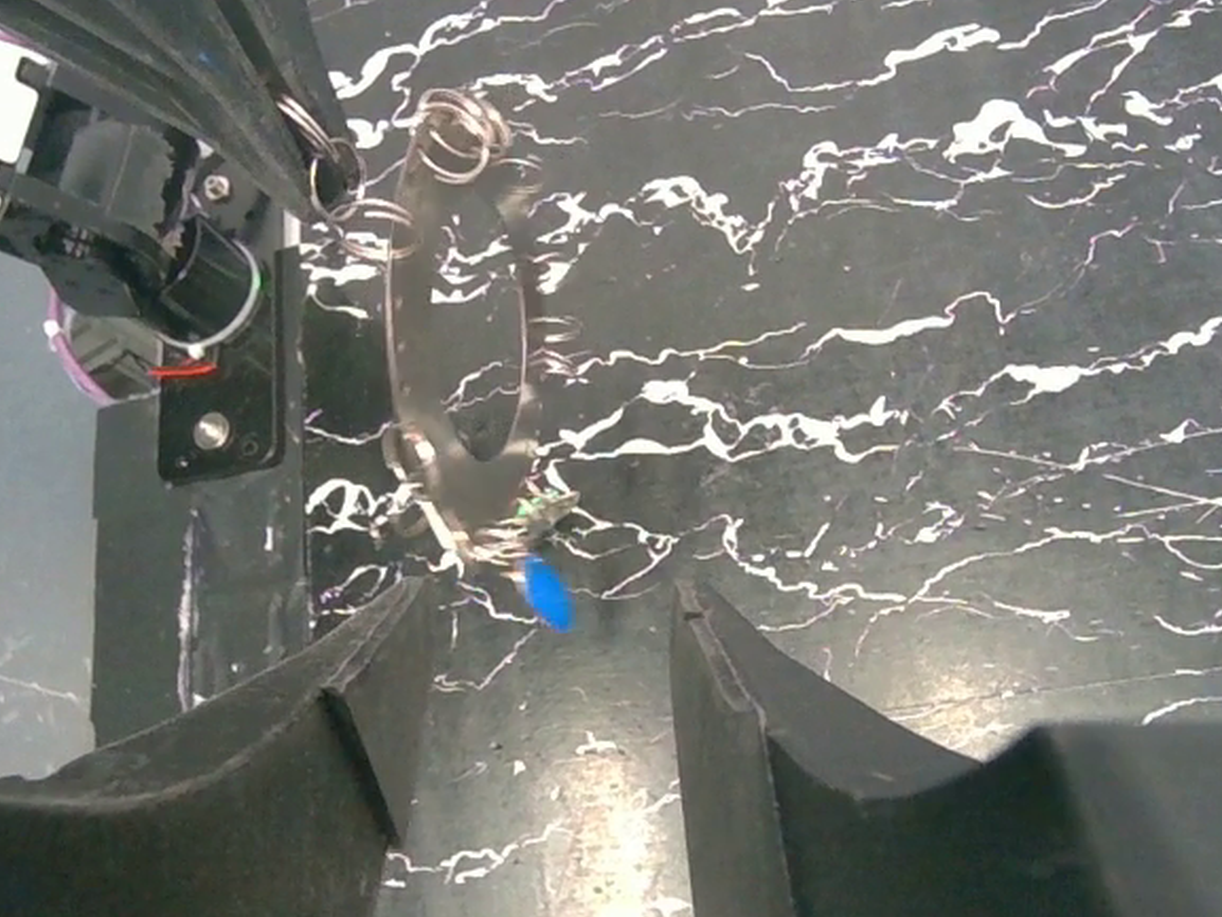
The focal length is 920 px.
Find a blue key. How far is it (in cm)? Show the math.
Pixel: (545, 591)
Opposite edges: (523, 563), (571, 627)
Size in the image = √((571 − 523)² + (627 − 563)²) = 80 px
Real size ≈ 3.6 cm
Distance = focal length × real size / size in the image = 920 × 3.6 / 80 = 41.4 cm
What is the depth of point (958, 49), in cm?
43.6
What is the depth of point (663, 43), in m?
0.479
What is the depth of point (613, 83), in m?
0.480
